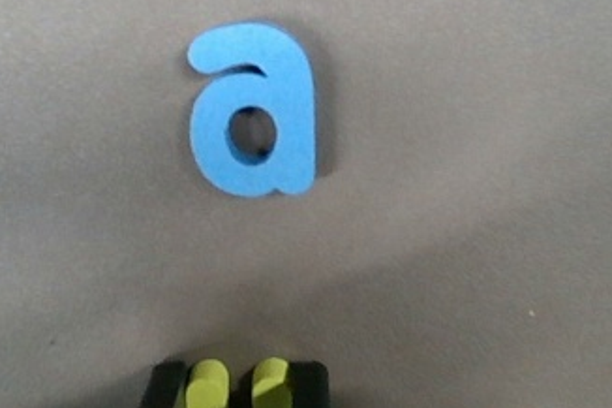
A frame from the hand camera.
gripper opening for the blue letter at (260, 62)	2.3 centimeters
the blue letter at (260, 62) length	3.3 centimeters
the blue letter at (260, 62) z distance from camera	13.6 centimeters
